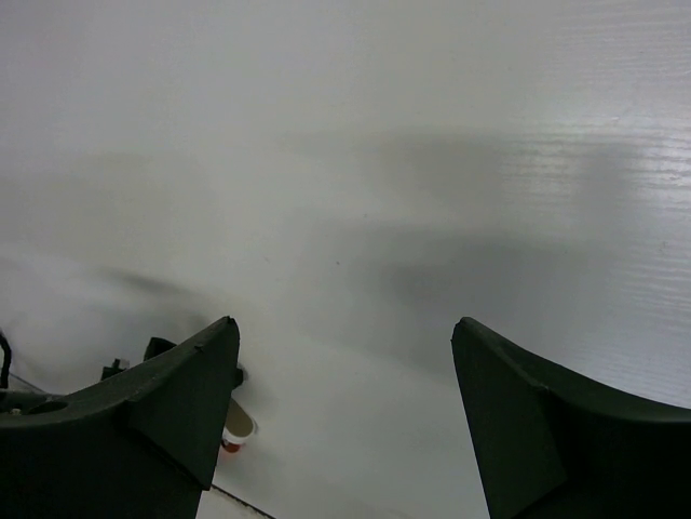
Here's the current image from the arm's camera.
- the point at (590,384) distance to camera: 0.087 m
- the point at (226,494) to the point at (414,380) dist: 0.243 m
- extra depth of the point at (14,293) over the point at (510,37): 0.331 m
- the point at (510,37)–the point at (590,384) distance: 0.191 m
- far object the point at (226,494) vs the point at (414,380): The point at (226,494)
- range to the point at (30,137): 0.459 m
